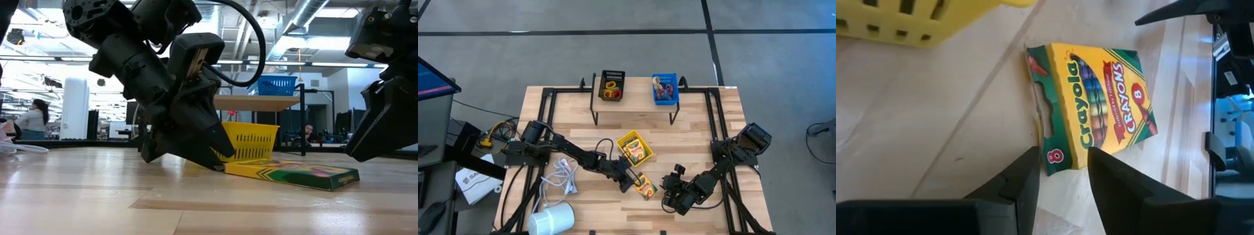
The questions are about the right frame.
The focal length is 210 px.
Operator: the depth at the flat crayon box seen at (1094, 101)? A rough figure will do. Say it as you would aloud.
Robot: Five inches.
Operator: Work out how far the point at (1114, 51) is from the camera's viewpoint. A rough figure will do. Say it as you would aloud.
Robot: Six inches.
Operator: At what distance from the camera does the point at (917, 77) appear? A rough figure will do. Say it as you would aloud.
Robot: Three inches.
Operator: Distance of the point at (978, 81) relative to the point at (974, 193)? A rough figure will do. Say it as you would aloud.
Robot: Two inches.
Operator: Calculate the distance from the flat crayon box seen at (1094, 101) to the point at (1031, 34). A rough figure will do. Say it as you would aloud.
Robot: Two inches.
